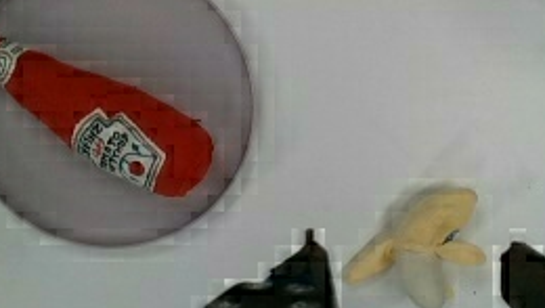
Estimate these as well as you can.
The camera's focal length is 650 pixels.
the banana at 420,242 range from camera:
22.2 inches.
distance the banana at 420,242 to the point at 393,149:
3.3 inches.
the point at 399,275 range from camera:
22.5 inches.
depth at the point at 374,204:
22.5 inches.
